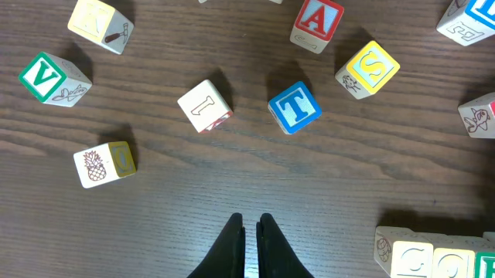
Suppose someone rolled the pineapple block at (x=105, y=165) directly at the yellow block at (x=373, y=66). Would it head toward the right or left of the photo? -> right
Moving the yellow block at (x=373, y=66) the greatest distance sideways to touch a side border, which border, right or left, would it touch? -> left
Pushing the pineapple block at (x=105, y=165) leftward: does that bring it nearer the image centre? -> no
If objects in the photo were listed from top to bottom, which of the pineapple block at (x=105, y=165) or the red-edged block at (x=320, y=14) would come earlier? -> the red-edged block
